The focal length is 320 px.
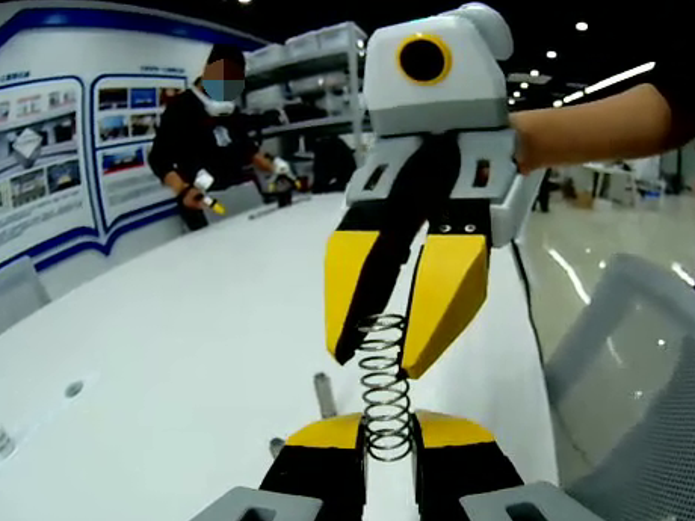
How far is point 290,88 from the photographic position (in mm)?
3222

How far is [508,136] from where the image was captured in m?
0.139

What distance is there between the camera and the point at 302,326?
18.54 inches

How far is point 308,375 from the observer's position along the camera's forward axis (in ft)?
1.193

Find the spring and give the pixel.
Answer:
(386, 382)

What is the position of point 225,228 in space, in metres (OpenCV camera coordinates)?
(-0.489, -0.126, 1.218)

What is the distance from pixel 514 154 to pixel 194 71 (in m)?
2.999

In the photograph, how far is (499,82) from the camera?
0.425 feet

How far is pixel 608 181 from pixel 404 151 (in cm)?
572.8

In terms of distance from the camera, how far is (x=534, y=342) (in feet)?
1.172

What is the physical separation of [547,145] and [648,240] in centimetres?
403.5

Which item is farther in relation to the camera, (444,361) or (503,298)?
(503,298)

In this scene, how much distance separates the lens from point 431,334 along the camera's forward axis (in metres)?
0.085

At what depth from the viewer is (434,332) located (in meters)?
0.086

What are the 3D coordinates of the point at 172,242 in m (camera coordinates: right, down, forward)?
(-0.680, -0.070, 1.113)

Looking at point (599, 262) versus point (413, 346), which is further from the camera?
point (599, 262)

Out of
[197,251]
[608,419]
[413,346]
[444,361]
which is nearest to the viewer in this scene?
[413,346]

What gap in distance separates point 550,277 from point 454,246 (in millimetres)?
2550
